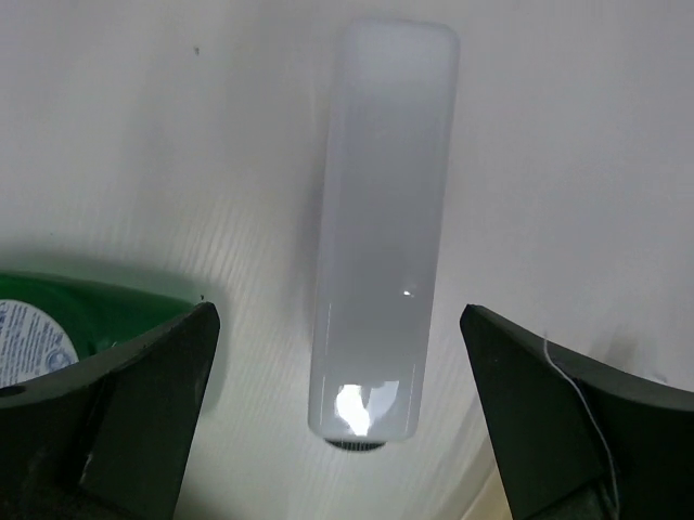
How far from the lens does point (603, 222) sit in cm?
23.4

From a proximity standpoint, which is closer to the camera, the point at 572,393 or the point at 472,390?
the point at 572,393

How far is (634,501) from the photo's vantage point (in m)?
0.07

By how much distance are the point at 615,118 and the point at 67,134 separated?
29.0 centimetres

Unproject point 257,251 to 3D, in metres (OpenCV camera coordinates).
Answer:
(-0.049, -0.007, 0.228)

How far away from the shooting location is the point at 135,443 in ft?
0.30

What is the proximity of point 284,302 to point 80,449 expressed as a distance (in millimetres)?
160

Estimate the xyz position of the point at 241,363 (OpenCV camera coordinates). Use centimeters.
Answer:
(-6.0, 5.6, 23.7)

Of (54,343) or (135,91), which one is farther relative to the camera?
(135,91)

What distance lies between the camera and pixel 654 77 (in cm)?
22.4

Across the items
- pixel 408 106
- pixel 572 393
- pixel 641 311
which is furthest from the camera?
pixel 641 311

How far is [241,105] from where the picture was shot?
217 mm

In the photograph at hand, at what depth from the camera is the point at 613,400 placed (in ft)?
0.23

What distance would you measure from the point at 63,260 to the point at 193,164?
0.09m

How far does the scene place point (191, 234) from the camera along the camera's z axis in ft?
0.74

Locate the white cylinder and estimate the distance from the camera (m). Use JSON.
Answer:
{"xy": [380, 217], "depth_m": 0.155}

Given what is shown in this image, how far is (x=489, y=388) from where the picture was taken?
12.9 cm

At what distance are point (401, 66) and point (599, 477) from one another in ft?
0.43
